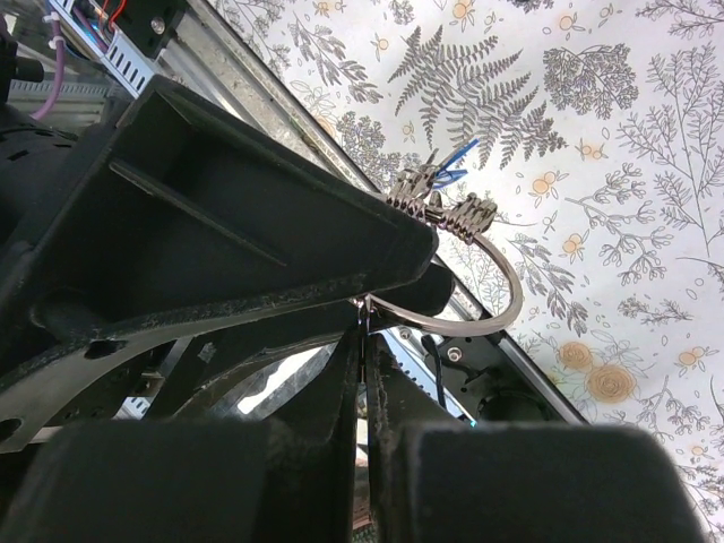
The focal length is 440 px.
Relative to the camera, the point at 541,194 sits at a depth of 37.4 centimetres.
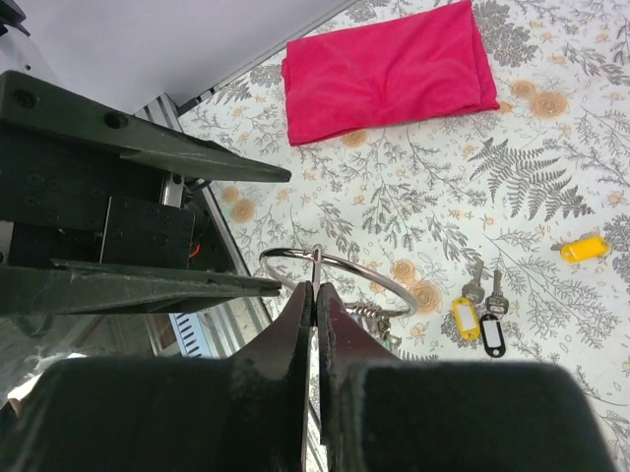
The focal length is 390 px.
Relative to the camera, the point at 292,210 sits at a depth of 56.0 centimetres.
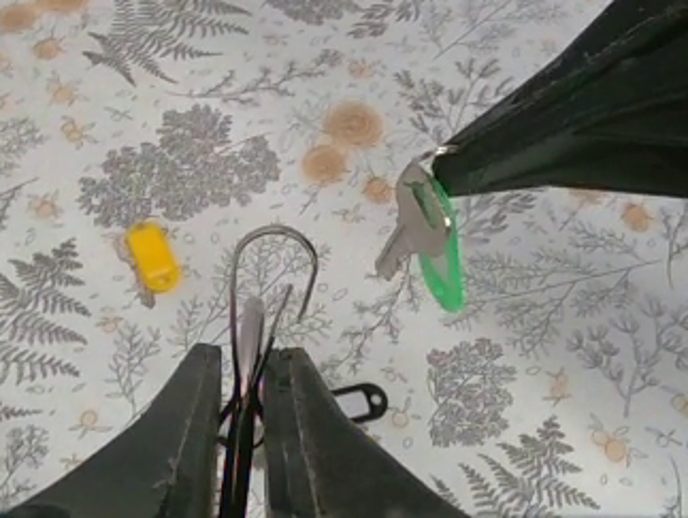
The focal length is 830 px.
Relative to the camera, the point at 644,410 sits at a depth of 49.5 centimetres.
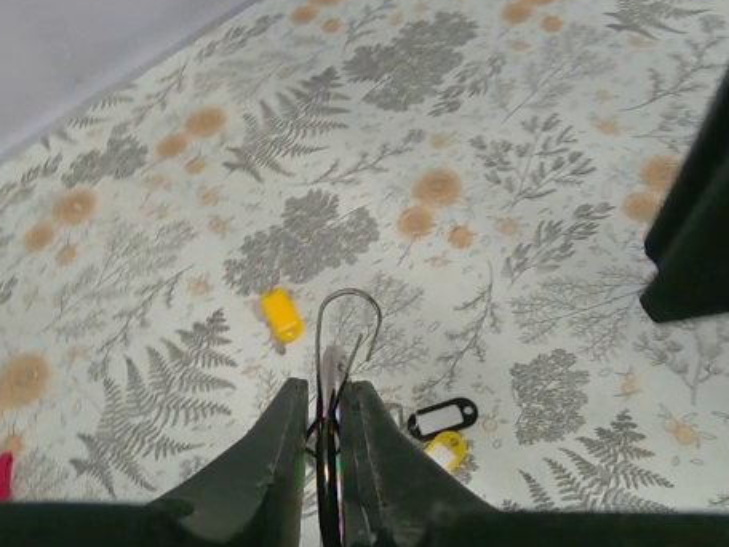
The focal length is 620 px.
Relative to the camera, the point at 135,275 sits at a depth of 50.9 centimetres.
